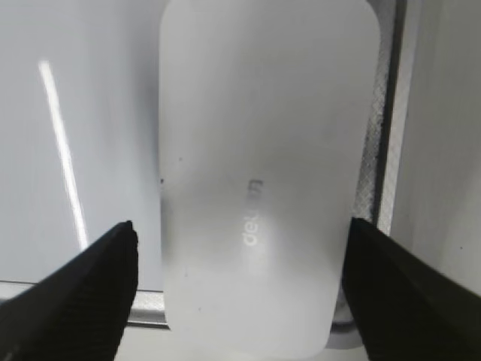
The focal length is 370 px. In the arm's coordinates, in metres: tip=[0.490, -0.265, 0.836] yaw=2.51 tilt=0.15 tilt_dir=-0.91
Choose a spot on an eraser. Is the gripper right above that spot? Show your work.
Eraser: at (262, 173)
Where the gripper would land: (238, 244)
Error right in the picture ≈ 0.007 m
Error up in the picture ≈ 0.028 m
Picture right, in the arm's axes = (cos(yaw), sin(yaw)) = (cos(2.51), sin(2.51)) = (-0.807, 0.590)
Picture up, in the arm's axes = (-sin(yaw), cos(yaw)) = (-0.590, -0.807)
Move = error right · picture right + error up · picture up = 0.007 · (-0.807, 0.590) + 0.028 · (-0.590, -0.807) = (-0.022, -0.018) m
New position = tip + move = (0.490, -0.265) + (-0.022, -0.018) = (0.468, -0.283) m
Distance to move = √((-0.022)² + (-0.018)²) = 0.028 m
Lined up (within 0.02 m)? 0.028 ≥ 0.02, so no
